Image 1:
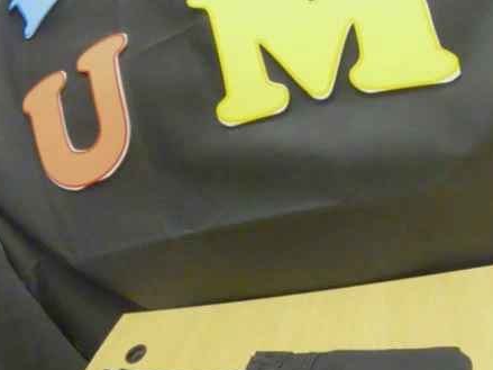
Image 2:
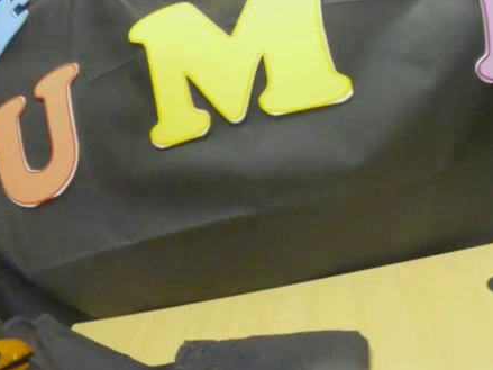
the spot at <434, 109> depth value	541 mm
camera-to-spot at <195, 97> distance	625 mm
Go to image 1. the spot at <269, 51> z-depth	511 mm
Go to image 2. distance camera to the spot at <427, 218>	607 mm
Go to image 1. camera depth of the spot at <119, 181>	658 mm
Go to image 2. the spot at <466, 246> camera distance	617 mm
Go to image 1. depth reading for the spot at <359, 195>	524 mm
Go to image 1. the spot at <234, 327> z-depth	616 mm
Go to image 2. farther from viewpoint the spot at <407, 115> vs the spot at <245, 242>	the spot at <245, 242>
